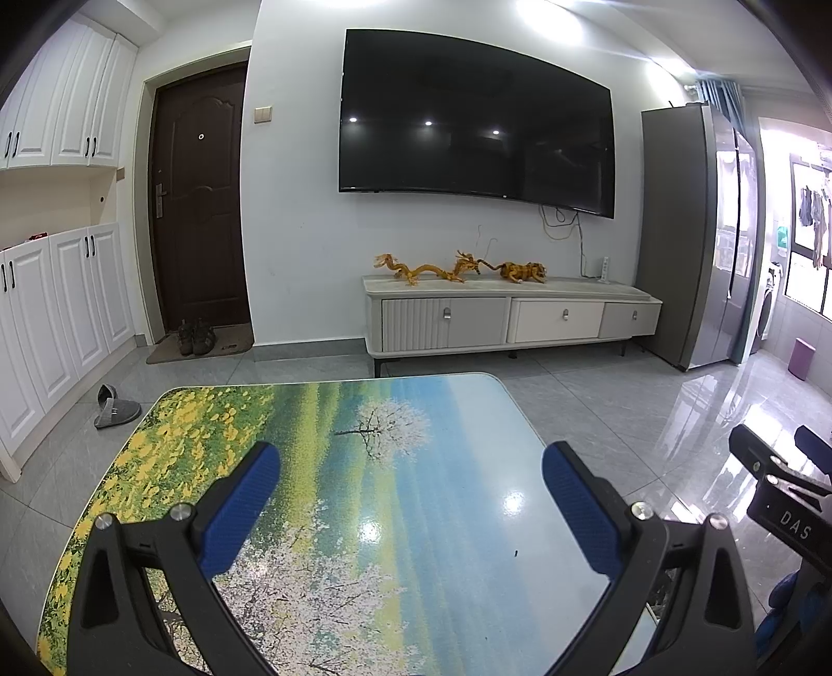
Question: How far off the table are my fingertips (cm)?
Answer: around 17.4 cm

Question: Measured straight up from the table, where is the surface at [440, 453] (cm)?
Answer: around 0.0 cm

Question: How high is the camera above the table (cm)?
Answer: around 26.1 cm

